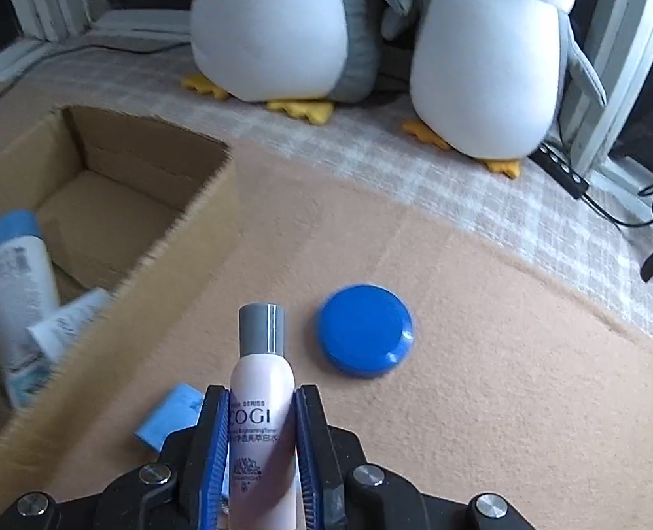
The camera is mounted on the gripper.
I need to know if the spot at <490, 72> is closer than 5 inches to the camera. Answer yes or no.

No

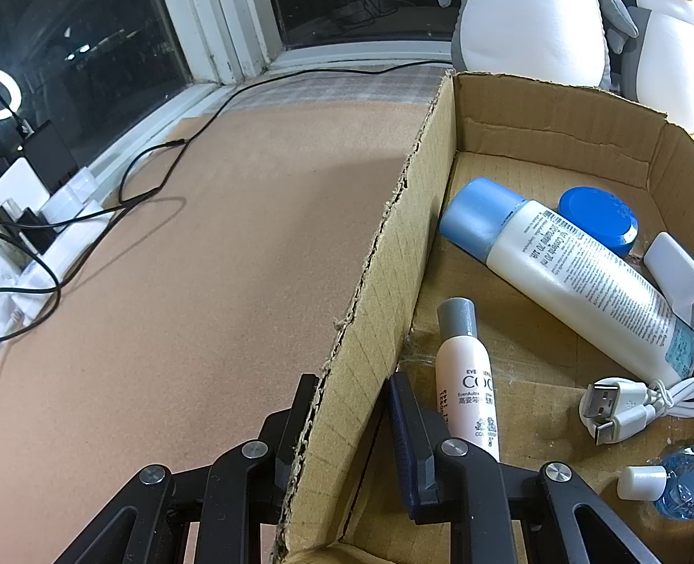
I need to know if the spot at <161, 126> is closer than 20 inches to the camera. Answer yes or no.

Yes

